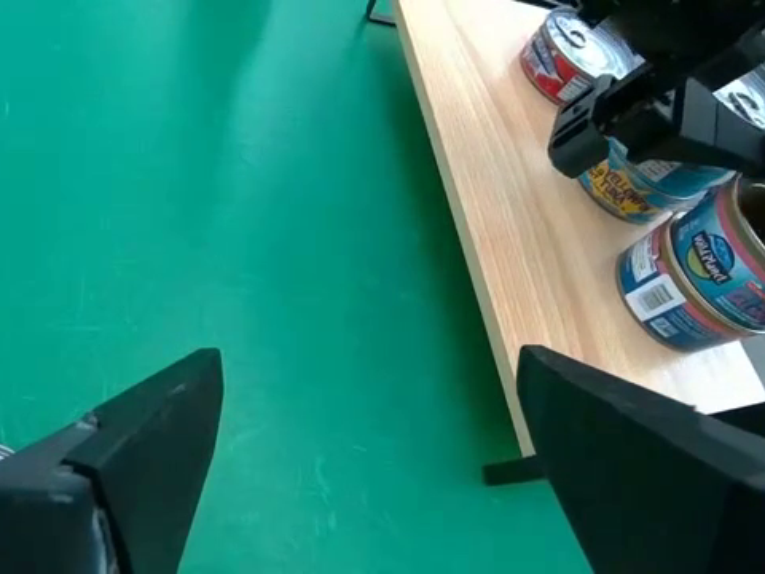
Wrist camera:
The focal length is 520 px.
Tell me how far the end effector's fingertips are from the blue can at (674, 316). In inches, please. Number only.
11.1
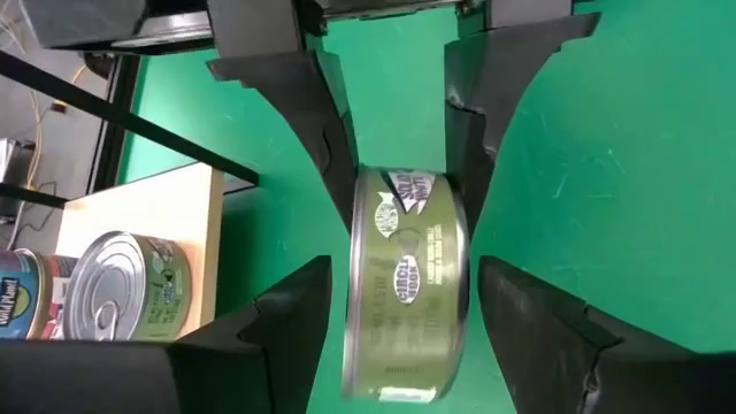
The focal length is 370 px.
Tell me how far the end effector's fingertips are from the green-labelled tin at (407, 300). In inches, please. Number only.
0.6
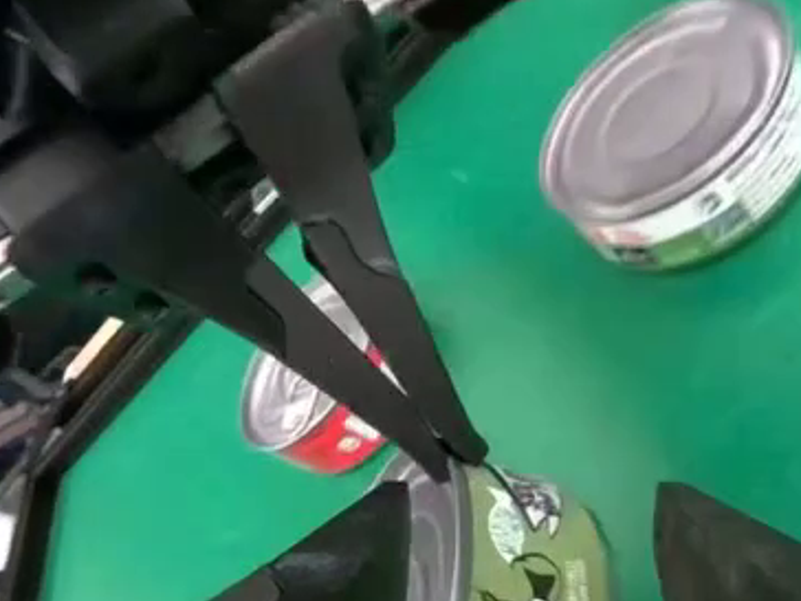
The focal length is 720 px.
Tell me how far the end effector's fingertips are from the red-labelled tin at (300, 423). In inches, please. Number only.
7.3
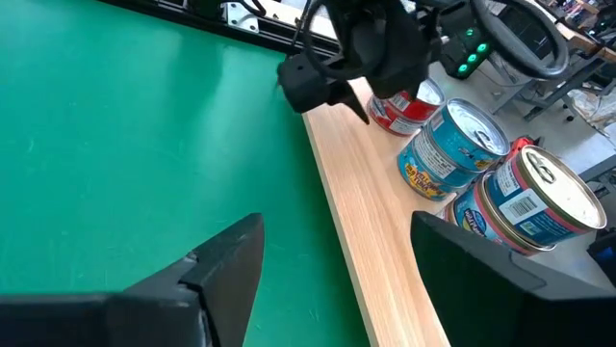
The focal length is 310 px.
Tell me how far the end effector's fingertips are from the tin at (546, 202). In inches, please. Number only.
8.9
